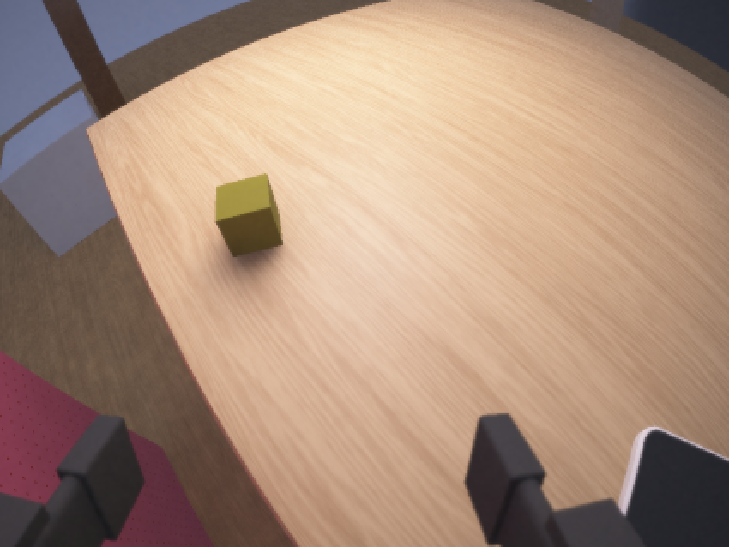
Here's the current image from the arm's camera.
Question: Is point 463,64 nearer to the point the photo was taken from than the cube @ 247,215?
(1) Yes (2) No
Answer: (2)

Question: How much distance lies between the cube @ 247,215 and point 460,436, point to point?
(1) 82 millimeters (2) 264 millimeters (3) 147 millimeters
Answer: (3)

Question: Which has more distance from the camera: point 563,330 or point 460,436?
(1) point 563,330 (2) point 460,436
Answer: (1)

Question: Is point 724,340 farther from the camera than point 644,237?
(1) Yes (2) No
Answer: (2)

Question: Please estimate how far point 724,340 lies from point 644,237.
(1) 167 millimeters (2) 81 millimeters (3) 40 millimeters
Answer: (2)

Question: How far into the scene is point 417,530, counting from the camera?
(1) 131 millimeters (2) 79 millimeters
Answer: (1)

